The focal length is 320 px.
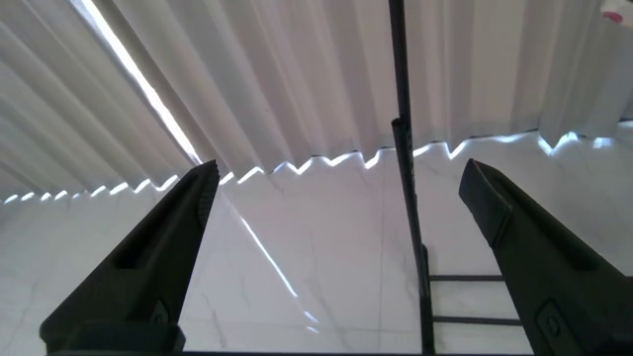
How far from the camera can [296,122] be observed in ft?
4.836

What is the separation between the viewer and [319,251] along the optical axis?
1276 mm

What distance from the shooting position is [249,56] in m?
1.219

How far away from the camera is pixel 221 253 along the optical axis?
1.403 metres

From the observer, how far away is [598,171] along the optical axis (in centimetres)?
118.9

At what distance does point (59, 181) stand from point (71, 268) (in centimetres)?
64.3

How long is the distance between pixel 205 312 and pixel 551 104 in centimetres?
157.8

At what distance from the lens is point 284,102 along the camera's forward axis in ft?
4.552

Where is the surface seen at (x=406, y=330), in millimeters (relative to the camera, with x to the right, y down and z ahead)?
(294, 474, 1005)

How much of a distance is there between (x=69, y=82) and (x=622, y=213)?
2.189 m

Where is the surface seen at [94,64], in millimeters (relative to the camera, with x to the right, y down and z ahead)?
(-891, -473, 1300)

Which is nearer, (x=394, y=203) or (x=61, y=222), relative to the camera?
(x=394, y=203)

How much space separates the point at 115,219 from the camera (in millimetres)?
1730

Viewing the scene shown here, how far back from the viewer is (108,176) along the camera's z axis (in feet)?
6.033

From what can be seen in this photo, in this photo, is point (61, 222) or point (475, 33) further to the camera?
point (61, 222)

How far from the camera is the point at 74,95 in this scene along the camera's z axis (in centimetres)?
142.4

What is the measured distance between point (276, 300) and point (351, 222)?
424mm

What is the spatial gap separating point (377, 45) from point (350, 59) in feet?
0.357

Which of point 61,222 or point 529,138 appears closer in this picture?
point 529,138

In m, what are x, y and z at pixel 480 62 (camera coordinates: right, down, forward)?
(0.625, -0.439, 1.187)

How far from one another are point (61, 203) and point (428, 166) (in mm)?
2134
